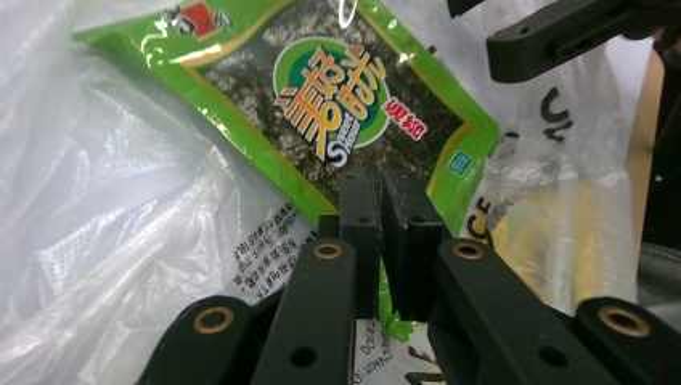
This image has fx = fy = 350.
Say which is nearer to the lens: the green foil seaweed packet at (x=330, y=103) or the spot at (x=230, y=233). Answer: spot at (x=230, y=233)
Seen from the camera, which is farther off, the spot at (x=179, y=143) or the spot at (x=426, y=124)? Answer: spot at (x=426, y=124)
Depth to the spot at (x=246, y=273), please. Answer in centimeters. Digits only. Answer: 11.1
The spot at (x=246, y=273) is how far from the green foil seaweed packet at (x=330, y=103) (centimeters)? Digits only. Answer: 7.1
